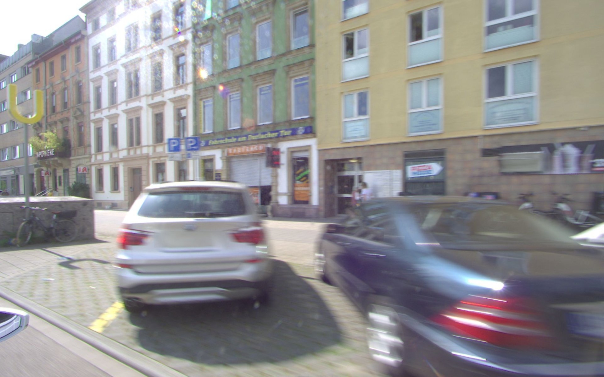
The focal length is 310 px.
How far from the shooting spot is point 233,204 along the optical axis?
144 inches

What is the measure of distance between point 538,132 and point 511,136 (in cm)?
75

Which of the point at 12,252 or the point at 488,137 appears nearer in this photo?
the point at 12,252

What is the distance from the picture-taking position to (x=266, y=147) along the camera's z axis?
16836 millimetres

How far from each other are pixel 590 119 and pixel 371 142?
7.18 meters

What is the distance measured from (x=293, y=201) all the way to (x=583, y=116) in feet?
38.9

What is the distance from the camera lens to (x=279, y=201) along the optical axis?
16.7 m

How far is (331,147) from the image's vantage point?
48.4 feet

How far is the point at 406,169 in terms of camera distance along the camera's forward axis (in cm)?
1293

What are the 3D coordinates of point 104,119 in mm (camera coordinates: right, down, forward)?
(-17083, -6173, 26612)

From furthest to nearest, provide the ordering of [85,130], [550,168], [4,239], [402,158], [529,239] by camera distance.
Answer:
[85,130] > [402,158] > [550,168] > [4,239] > [529,239]

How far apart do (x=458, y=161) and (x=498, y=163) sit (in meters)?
1.32

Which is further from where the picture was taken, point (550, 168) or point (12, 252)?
point (550, 168)

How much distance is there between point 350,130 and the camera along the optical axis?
14407 millimetres

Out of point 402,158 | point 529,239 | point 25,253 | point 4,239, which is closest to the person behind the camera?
point 529,239

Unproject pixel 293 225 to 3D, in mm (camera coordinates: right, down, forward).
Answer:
(-389, 1269, 13212)

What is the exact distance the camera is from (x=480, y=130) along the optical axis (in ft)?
37.4

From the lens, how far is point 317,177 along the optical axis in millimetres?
15279

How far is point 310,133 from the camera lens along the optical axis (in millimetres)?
15271

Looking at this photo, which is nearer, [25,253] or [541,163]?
[25,253]

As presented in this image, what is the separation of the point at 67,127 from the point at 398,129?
3288 cm

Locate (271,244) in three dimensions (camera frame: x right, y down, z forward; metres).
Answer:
(-0.90, 1.43, 9.10)

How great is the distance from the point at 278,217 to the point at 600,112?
13064mm
